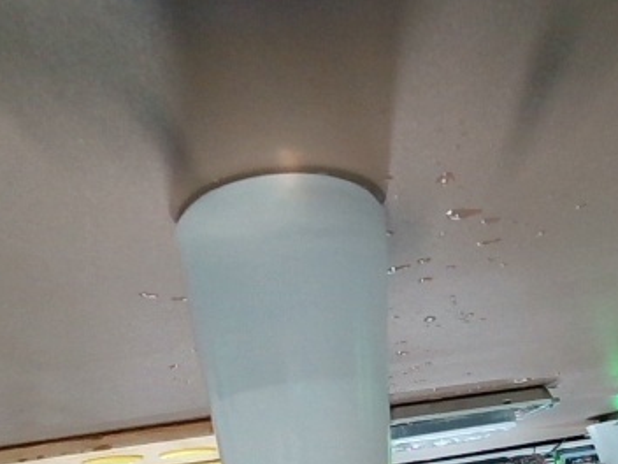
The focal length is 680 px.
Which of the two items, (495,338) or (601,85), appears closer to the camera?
(601,85)

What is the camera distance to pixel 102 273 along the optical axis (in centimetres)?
27.0

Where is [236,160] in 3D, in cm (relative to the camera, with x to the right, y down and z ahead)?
(-2.0, -2.0, 20.2)

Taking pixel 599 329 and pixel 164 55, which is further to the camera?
pixel 599 329

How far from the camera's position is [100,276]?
273mm

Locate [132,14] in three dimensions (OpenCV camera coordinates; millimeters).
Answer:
(-34, -43, 145)

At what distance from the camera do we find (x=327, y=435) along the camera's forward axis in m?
0.186

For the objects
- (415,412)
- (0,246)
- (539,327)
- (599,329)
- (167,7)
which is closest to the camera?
(167,7)

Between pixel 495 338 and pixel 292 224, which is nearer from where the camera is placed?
pixel 292 224

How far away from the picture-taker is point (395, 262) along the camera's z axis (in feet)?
0.974

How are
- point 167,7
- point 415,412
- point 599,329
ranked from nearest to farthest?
1. point 167,7
2. point 599,329
3. point 415,412

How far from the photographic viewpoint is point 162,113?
0.581 ft

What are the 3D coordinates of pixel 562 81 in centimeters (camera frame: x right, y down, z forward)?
(6.7, -4.0, 17.9)

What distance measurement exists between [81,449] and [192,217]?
484 mm

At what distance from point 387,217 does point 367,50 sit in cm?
9.8

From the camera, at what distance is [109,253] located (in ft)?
0.835

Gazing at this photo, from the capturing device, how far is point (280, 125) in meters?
0.187

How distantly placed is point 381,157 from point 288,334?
0.061m

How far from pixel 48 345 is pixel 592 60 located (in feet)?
0.955

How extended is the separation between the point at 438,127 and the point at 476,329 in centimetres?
26.9

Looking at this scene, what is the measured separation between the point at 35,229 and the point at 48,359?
0.570 feet

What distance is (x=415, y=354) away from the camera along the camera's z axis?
48.4 cm

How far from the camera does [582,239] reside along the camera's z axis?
296mm
